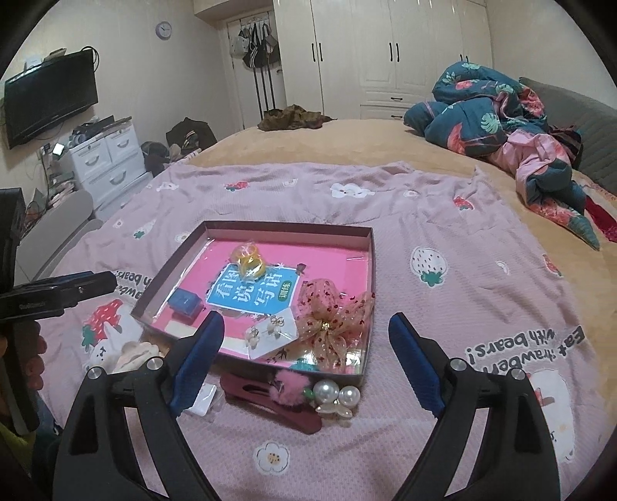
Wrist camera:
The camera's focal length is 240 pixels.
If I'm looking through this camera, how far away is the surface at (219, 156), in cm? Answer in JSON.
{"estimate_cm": 93.1}
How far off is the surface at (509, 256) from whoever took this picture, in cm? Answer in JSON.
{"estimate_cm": 29.7}
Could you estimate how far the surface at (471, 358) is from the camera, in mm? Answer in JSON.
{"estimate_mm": 199}
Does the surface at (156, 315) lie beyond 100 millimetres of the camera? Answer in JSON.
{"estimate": true}
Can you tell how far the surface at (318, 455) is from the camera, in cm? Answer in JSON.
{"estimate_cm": 15.4}
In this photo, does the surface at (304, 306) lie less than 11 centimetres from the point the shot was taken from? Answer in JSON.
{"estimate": false}
